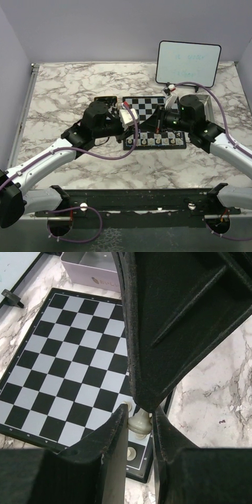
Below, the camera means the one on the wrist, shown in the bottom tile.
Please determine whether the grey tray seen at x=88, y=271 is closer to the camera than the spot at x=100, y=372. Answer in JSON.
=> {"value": false}
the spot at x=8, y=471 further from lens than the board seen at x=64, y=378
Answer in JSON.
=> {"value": false}
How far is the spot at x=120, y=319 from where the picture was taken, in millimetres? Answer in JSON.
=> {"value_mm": 405}
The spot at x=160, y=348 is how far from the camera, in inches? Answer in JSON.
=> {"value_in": 4}
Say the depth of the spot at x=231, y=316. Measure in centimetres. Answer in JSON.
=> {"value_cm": 10}
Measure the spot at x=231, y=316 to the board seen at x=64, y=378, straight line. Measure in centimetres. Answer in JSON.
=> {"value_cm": 32}
